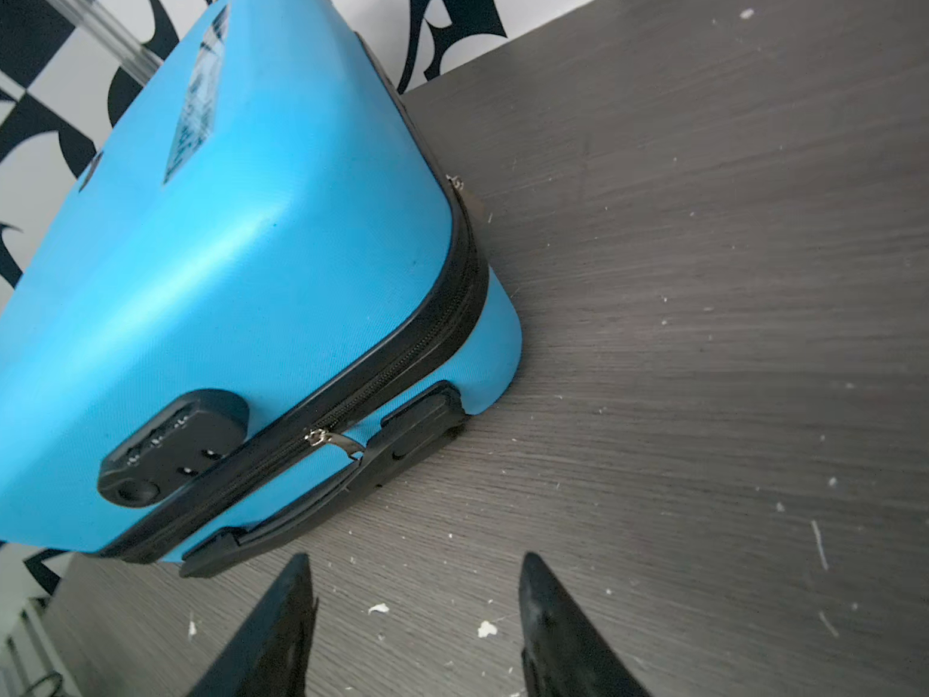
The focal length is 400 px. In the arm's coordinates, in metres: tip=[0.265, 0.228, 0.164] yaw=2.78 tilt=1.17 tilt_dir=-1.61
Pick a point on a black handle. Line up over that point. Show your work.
Black handle: pixel (327, 495)
Going straight down, the gripper lands at: (598, 598)
Error right in the image ≈ -0.120 m
Error up in the image ≈ 0.050 m
Image right, in the arm's axes = (cos(yaw), sin(yaw)) = (cos(2.78), sin(2.78)) = (-0.935, 0.354)
Image up, in the arm's axes = (-sin(yaw), cos(yaw)) = (-0.354, -0.935)
Move = error right × image right + error up × image up = -0.120 × (-0.935, 0.354) + 0.050 × (-0.354, -0.935) = (0.095, -0.089) m
New position = tip + move = (0.265, 0.228) + (0.095, -0.089) = (0.360, 0.139) m
Distance to move = √(0.095² + (-0.089)²) = 0.130 m
Lined up already (within 0.02 m)? 0.130 ≥ 0.02, so no
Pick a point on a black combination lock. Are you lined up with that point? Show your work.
Black combination lock: pixel (166, 445)
Going straight down, the gripper lands at: (598, 598)
Error right in the image ≈ -0.116 m
Error up in the image ≈ 0.050 m
Image right, in the arm's axes = (cos(yaw), sin(yaw)) = (cos(2.78), sin(2.78)) = (-0.935, 0.354)
Image up, in the arm's axes = (-sin(yaw), cos(yaw)) = (-0.354, -0.935)
Move = error right × image right + error up × image up = -0.116 × (-0.935, 0.354) + 0.050 × (-0.354, -0.935) = (0.091, -0.088) m
New position = tip + move = (0.265, 0.228) + (0.091, -0.088) = (0.356, 0.140) m
Distance to move = √(0.091² + (-0.088)²) = 0.127 m
Lined up (within 0.02 m)? 0.127 ≥ 0.02, so no
